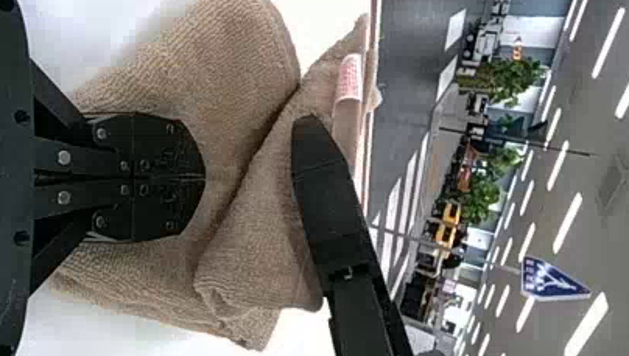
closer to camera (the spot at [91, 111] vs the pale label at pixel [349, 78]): The spot at [91, 111]
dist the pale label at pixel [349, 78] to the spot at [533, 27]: 9.212 m
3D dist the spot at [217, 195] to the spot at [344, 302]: 0.126 m
